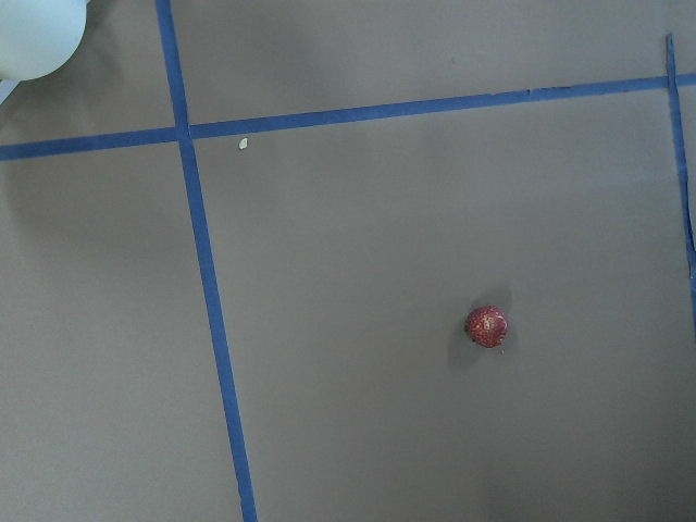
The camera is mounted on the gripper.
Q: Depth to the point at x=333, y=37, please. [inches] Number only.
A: 14.4
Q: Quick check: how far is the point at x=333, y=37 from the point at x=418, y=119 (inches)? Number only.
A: 3.4
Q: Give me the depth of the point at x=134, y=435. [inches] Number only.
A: 13.8
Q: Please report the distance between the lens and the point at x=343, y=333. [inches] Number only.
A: 14.8
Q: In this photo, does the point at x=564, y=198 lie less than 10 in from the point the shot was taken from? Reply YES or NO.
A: NO
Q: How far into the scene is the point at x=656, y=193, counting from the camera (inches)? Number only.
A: 16.7
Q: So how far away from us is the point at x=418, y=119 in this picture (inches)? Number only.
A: 15.0
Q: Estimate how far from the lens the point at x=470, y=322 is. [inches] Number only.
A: 15.0
